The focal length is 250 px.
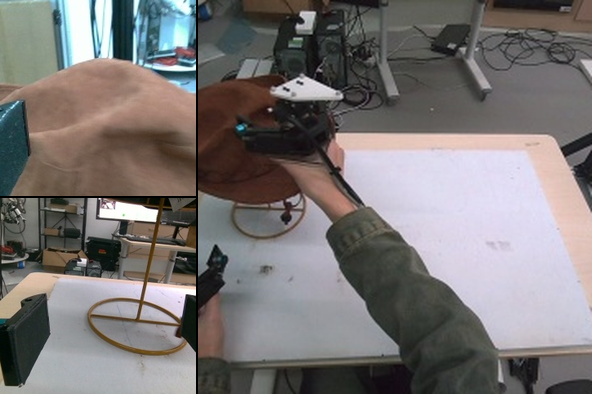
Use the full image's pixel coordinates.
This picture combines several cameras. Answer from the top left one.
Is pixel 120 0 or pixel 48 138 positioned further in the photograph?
pixel 120 0

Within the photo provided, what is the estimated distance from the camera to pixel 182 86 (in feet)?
8.475

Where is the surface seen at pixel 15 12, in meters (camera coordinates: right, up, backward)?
(-0.527, 0.550, -1.631)

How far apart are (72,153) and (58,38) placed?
180.0 centimetres

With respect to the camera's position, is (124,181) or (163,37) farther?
(163,37)

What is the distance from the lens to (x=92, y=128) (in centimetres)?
14.1

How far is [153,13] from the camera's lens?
113.01 inches

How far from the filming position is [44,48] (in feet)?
6.002

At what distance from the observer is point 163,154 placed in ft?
0.485

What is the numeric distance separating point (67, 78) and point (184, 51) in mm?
2840

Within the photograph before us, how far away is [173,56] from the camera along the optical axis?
2.828 m

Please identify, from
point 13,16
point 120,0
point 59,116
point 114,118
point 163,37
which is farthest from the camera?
point 163,37

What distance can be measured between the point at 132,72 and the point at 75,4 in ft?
5.731

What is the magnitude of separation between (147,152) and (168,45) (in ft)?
9.780

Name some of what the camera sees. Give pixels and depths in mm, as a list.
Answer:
- crown (124,138): 141 mm

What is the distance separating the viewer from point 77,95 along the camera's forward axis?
0.583ft

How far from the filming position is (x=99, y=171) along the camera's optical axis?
14.4cm

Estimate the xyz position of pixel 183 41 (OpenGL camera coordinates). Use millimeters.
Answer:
(1020, 675, -2985)
